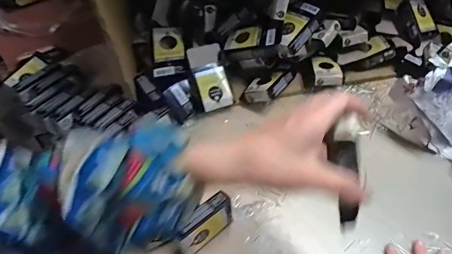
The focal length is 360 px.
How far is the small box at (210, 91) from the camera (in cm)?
57.1
